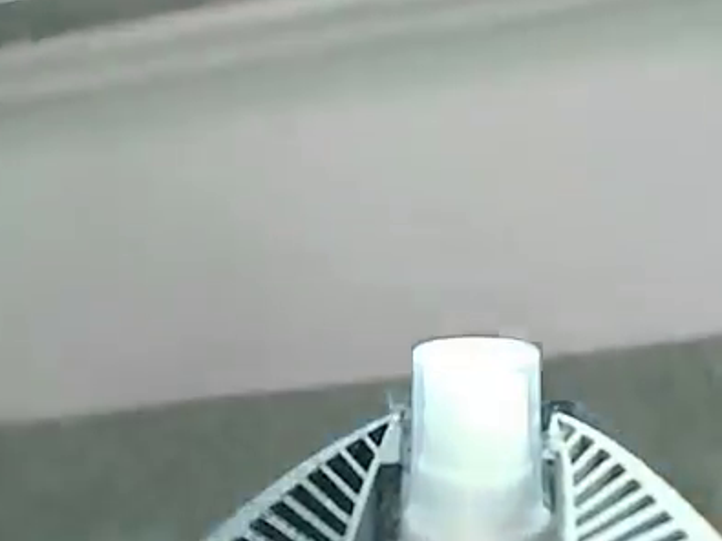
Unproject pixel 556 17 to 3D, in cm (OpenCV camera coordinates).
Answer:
(10.6, -13.7, 44.7)

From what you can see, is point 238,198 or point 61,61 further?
point 238,198

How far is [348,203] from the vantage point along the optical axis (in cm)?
52.5

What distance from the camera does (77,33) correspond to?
47.0 cm

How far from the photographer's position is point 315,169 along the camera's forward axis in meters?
0.514

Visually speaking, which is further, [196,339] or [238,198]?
[196,339]

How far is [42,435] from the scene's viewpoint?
629 millimetres

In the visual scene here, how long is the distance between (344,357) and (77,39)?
26.1cm

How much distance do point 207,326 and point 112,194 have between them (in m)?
0.110

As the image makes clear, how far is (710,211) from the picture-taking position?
19.77 inches

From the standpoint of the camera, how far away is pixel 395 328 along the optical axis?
57.3cm

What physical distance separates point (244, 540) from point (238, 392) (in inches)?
20.41

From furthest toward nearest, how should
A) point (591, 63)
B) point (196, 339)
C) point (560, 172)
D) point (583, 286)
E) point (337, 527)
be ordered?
point (196, 339) > point (583, 286) > point (560, 172) > point (591, 63) > point (337, 527)

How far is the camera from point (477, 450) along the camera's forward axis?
12.0cm

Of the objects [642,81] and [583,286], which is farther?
[583,286]

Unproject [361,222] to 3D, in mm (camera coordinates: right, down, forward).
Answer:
(0, -31, 531)

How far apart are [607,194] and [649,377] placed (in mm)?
127

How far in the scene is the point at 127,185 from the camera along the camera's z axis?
534mm

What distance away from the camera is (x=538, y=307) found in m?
0.552

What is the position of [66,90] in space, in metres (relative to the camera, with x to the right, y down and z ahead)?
(-0.167, -0.102, 0.497)

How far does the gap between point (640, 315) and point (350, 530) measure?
1.576 feet

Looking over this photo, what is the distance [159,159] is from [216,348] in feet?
0.473

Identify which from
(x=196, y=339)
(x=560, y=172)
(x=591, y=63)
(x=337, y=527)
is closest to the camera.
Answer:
(x=337, y=527)
